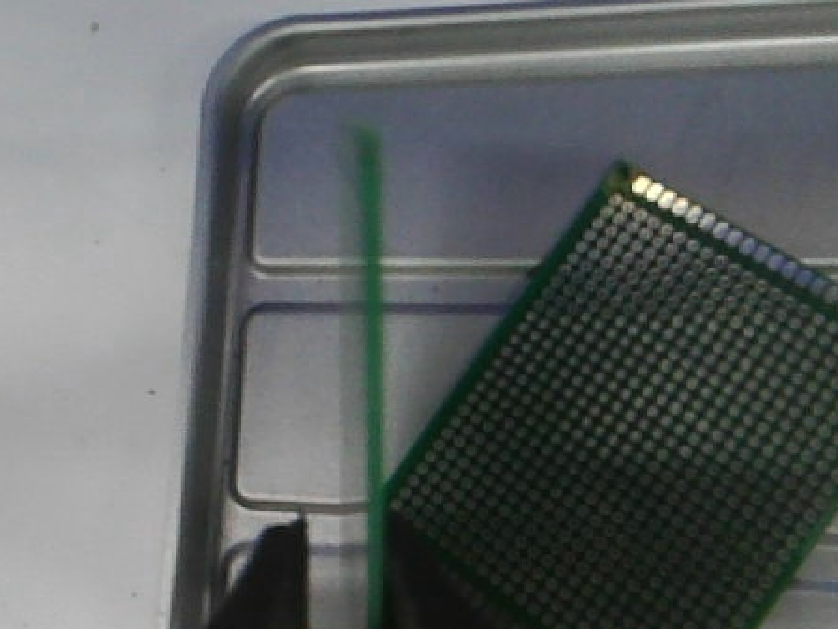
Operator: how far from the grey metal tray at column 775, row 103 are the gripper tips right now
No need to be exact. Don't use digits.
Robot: one hundred seventeen millimetres
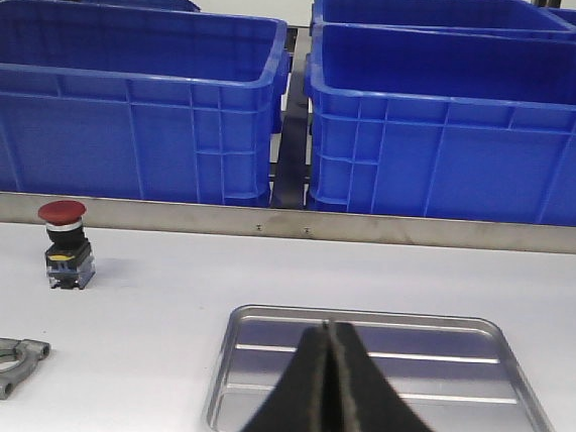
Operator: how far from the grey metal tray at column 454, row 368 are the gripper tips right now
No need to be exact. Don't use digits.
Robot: three hundred twelve millimetres
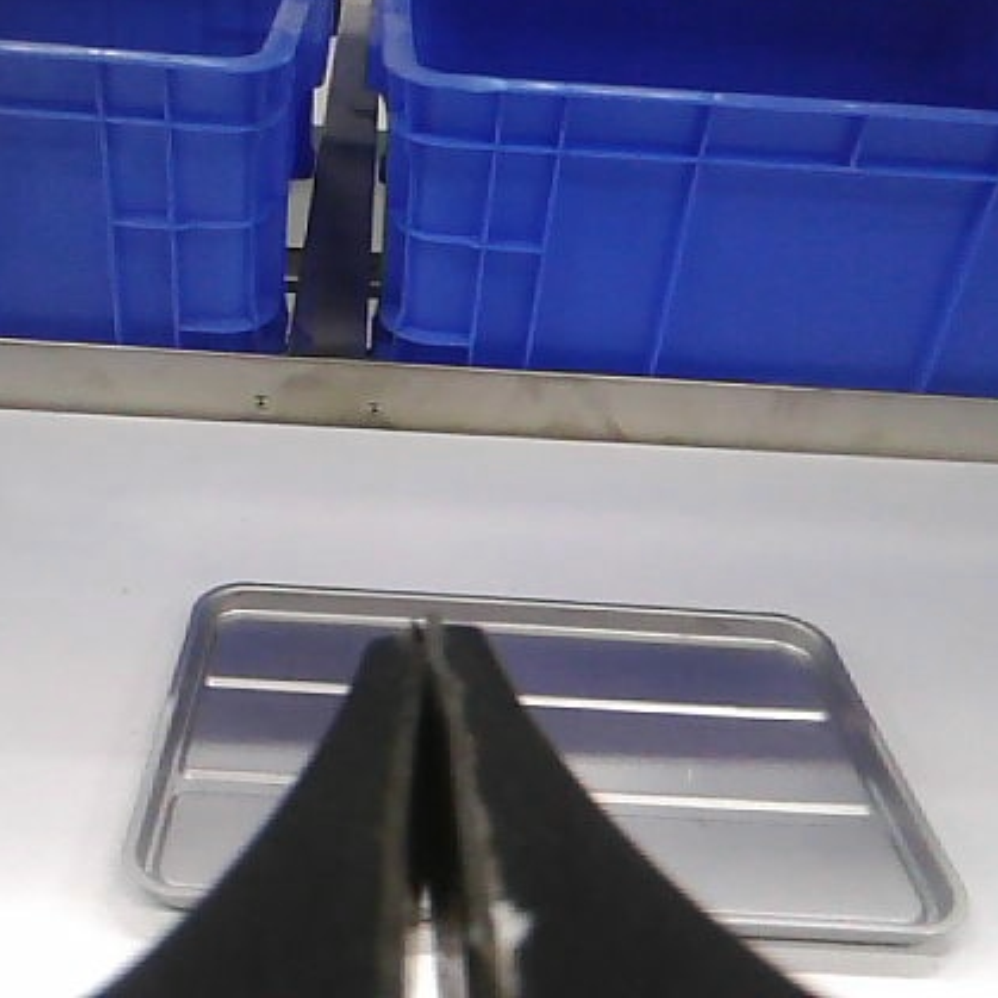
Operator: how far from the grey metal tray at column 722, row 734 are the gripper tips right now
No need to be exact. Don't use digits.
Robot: three hundred twelve millimetres
